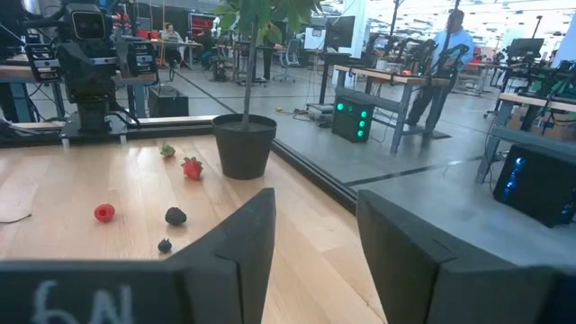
the move, not forward, that aims the claw at the stem (centimeters)? 6.4 centimetres left / 9.9 centimetres up
With respect to the gripper, is the red fruit @ <104, 211> located on the left or on the right? Left
does the gripper need to shift left to line up with the small red strawberry @ <193, 167>
(yes/no) Yes
Determine how far the end effector tips are from the dark berry @ <175, 214>. Report lengths in centimeters. Around 32.5 centimetres
Compute the depth of the stem in camera coordinates. Report lengths in centimeters. Around 45.5 centimetres
Given the gripper's current pointing direction, how far ahead of the fingertips is the red fruit @ <104, 211> (centimeters)? Around 23.7 centimetres
